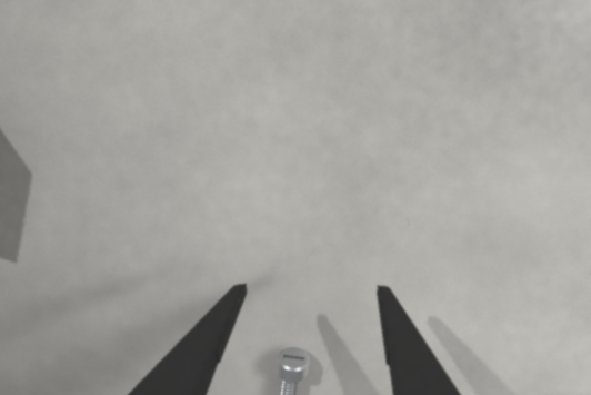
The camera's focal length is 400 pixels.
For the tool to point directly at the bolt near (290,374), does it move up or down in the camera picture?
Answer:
To point right at the bolt near (290,374), the image-frame shift for the gripper is down.
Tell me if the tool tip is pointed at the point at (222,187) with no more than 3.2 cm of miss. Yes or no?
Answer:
No
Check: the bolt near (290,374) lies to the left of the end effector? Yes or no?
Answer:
Yes
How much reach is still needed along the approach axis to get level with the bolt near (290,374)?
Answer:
To be level with the bolt near (290,374), the gripper must still advance 2.4 cm.
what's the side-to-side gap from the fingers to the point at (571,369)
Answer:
Measured sideways from the fingers, the position of the point at (571,369) is 12.8 cm to the right.
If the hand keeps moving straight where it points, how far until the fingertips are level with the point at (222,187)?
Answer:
In the gripper's forward direction, the gap from the tips to the point at (222,187) measures 4.1 cm.
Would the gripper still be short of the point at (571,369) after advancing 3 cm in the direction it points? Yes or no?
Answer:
Yes
